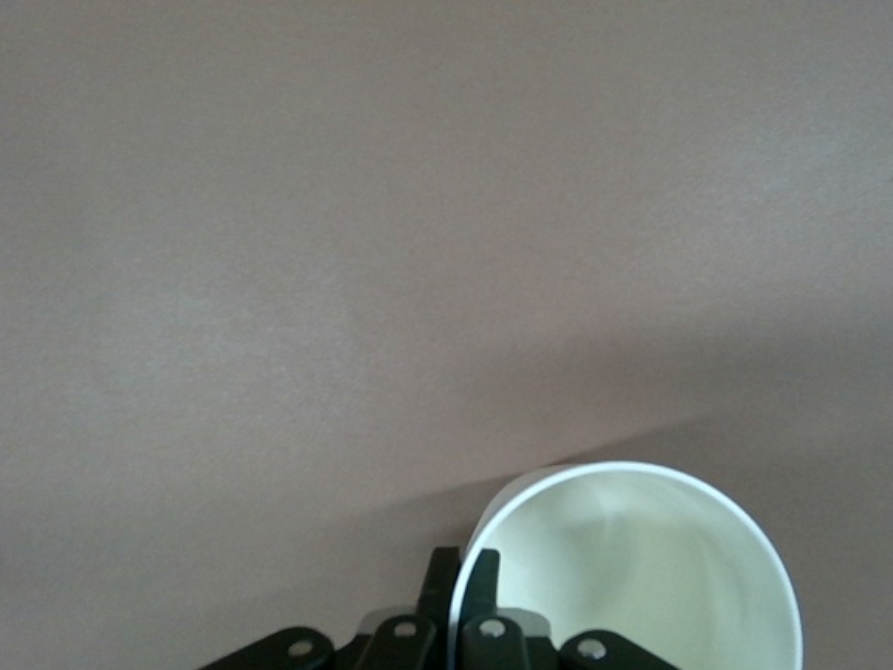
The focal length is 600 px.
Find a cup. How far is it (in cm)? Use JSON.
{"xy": [631, 549], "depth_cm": 20.4}
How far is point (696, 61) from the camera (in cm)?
21.1
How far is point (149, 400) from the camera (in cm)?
21.0
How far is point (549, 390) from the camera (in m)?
0.214
